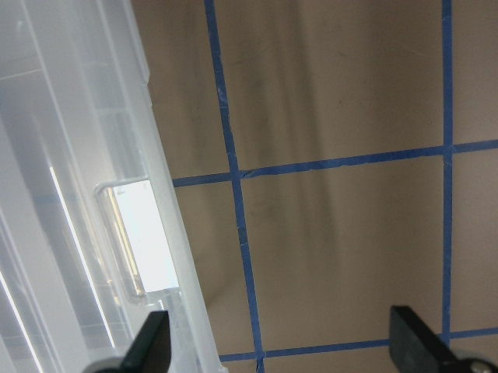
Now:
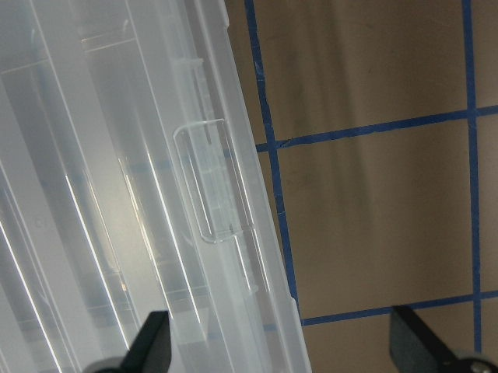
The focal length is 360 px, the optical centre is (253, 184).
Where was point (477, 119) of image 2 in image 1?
[453, 156]
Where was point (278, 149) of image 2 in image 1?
[242, 179]
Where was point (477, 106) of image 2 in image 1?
[454, 143]
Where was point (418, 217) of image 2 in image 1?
[387, 254]
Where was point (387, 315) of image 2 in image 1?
[352, 351]
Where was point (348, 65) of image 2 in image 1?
[318, 95]
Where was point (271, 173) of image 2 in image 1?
[234, 204]
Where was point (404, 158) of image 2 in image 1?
[374, 193]
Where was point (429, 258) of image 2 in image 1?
[398, 296]
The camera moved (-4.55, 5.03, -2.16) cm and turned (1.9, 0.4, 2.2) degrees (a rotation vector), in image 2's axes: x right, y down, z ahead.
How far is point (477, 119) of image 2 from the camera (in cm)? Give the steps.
In image 1: (453, 156)
Lens distortion: small
Corrected for the turn = (453, 156) rotated by (-1.9, -0.4, -2.2) degrees = (448, 161)
Parallax in y = 161 − 119 = 42 px
Pixels from centre = 161 − 184 = -23 px
Depth = (focal length × move down − pixels from centre × move ahead) ÷ parallax = (360 × 5.03 − (-23) × (-2.16)) ÷ 42 = (1810.8 − 49.68) ÷ 42 = 1761.12 ÷ 42 = 41.9 cm
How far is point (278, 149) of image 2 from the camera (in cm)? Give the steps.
In image 1: (242, 179)
Lens distortion: small
Corrected for the turn = (242, 179) rotated by (-1.9, -0.4, -2.2) degrees = (240, 191)
Parallax in y = 191 − 149 = 42 px
Pixels from centre = 191 − 184 = 7 px
Depth = (focal length × move down − pixels from centre × move ahead) ÷ parallax = (360 × 5.03 − 7 × (-2.16)) ÷ 42 = (1810.8 − (-15.12)) ÷ 42 = 1825.92 ÷ 42 = 43.5 cm
